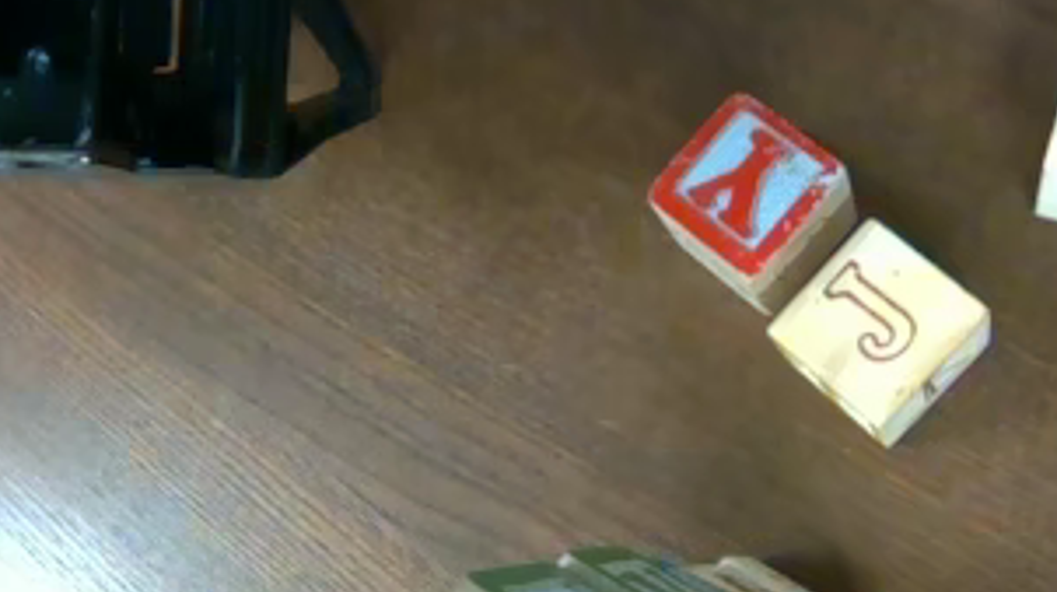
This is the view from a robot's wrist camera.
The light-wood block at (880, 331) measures 1.3 inches across.
